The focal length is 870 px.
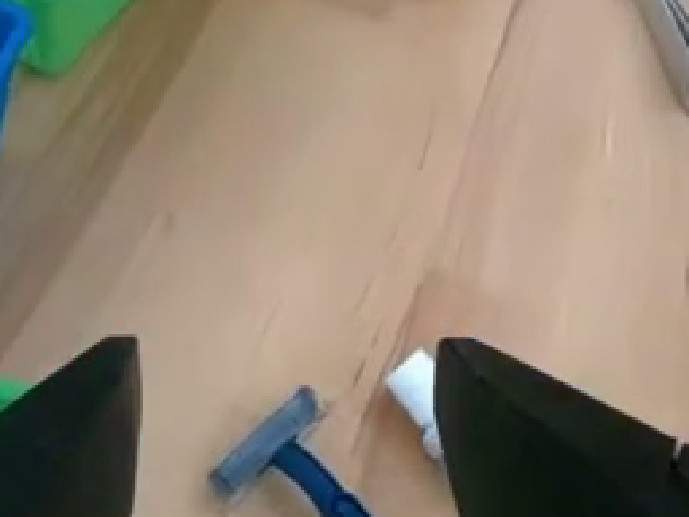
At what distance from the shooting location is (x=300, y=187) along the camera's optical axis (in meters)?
0.311

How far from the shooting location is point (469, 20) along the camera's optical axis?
14.57 inches

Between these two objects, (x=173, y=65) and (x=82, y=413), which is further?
(x=173, y=65)

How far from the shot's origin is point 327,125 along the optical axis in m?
0.328

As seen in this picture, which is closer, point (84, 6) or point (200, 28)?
point (84, 6)

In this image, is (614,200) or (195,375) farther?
(614,200)

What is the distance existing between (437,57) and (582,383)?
0.459 feet

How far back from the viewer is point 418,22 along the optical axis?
0.363m

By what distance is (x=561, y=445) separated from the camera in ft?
0.259

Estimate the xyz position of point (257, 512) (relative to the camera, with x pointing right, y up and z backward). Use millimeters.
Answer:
(-26, -73, -252)

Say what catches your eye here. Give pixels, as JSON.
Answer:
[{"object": "white tube", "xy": [415, 389]}]

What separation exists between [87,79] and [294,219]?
0.095 metres

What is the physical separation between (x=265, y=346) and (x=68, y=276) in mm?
67

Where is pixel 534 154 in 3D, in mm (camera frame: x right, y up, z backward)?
(70, 39, -341)

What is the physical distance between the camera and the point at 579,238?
0.326 metres

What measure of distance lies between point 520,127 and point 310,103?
0.268ft

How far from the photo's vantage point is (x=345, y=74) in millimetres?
342

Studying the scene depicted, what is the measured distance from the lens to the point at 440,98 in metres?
0.345
